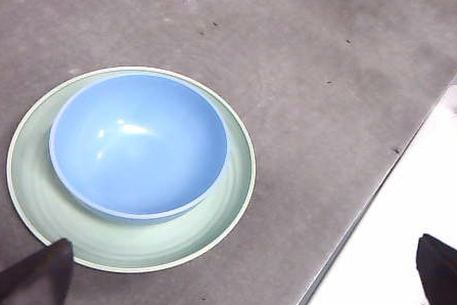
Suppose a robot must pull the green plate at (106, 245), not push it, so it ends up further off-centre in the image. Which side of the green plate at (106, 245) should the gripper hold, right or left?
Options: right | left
left
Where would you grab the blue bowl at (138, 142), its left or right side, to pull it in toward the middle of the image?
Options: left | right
right
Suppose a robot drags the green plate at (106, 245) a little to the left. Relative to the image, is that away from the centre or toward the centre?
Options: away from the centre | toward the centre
away from the centre
